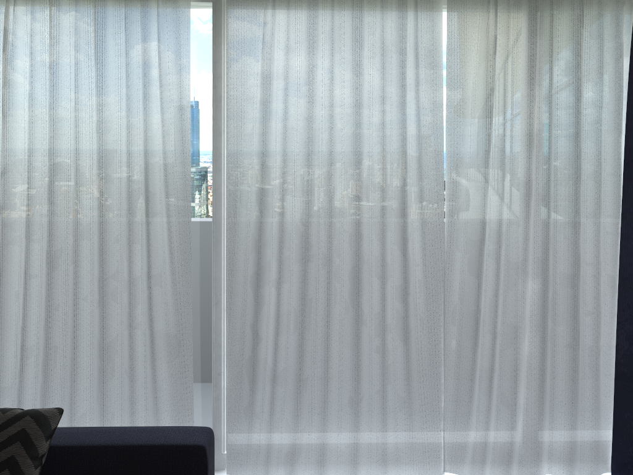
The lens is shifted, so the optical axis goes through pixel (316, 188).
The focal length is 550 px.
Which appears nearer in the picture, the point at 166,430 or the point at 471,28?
the point at 166,430

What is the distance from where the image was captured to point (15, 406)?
281 centimetres

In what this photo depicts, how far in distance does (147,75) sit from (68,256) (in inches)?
40.0

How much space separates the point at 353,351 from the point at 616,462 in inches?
59.8

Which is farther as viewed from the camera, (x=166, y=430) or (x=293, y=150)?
(x=293, y=150)

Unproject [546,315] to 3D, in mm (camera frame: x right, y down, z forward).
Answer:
(1182, 649, 2804)

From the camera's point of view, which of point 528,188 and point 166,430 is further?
point 528,188

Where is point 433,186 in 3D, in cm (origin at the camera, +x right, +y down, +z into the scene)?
(60, -1, 279)

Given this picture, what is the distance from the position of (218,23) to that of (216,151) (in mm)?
669

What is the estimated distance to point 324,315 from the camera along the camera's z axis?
2.78 meters

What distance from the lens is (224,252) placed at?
289cm

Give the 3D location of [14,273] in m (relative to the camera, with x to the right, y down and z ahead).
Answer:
(-1.55, 0.43, 2.79)

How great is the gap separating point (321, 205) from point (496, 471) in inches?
65.5

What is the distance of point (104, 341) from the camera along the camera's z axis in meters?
2.77

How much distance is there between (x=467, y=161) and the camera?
2830mm

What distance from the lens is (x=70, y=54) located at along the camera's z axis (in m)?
2.80

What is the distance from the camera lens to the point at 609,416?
288cm

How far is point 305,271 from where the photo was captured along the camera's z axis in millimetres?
2738

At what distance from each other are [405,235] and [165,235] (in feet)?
4.04

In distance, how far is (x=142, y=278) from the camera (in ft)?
9.30

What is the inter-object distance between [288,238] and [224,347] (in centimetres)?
70
